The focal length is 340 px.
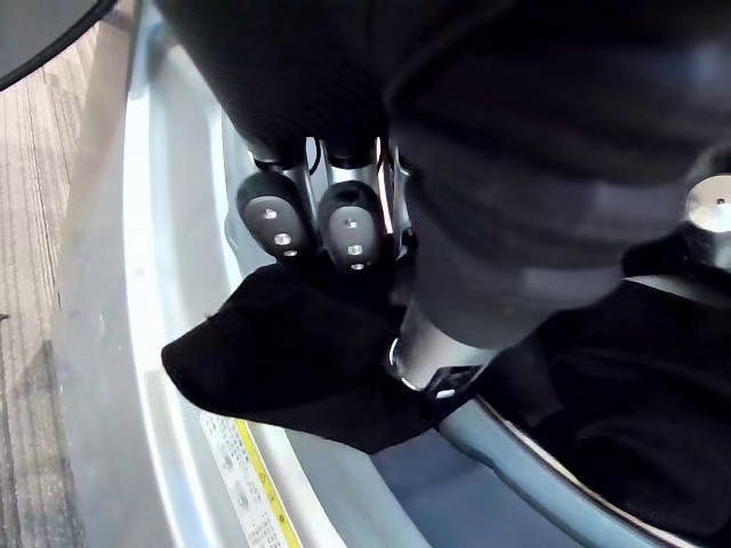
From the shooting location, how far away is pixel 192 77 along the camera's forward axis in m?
0.13

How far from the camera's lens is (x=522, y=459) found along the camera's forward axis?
0.276ft

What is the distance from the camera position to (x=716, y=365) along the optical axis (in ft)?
0.23

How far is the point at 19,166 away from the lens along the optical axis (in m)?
0.41

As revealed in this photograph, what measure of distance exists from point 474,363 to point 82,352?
0.20 meters

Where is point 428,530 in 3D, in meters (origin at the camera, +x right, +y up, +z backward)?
(0.010, -0.045, -0.063)

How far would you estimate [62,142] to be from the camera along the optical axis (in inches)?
18.13

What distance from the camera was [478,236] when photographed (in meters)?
0.05

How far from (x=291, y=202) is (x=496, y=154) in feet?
0.17

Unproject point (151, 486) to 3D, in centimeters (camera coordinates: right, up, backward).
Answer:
(-7.7, -7.0, -11.8)

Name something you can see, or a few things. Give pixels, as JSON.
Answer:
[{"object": "black cloth", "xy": [297, 355]}]

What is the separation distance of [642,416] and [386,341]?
0.174 feet

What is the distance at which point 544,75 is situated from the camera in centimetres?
3.4

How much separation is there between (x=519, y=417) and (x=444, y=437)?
20 mm

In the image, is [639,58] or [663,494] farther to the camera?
[663,494]

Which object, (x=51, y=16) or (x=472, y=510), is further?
(x=51, y=16)

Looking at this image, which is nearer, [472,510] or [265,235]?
[472,510]

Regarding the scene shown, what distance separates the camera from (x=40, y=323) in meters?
0.31
